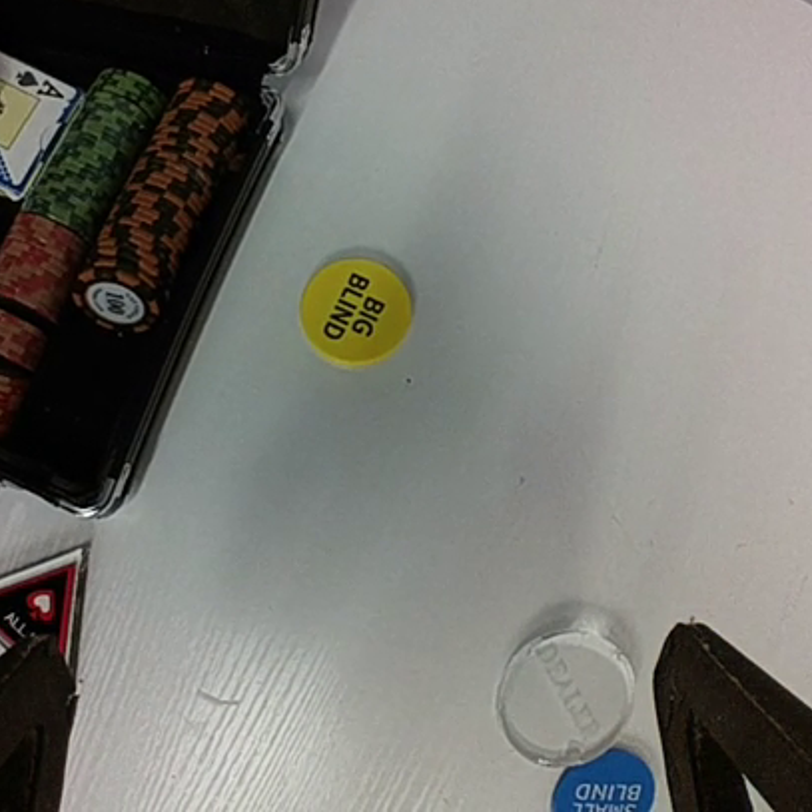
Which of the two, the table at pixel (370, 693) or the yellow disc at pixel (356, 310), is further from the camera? The yellow disc
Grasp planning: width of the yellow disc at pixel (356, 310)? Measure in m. 0.050 meters
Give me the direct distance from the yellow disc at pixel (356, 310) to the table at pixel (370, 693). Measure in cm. 16.9 centimeters
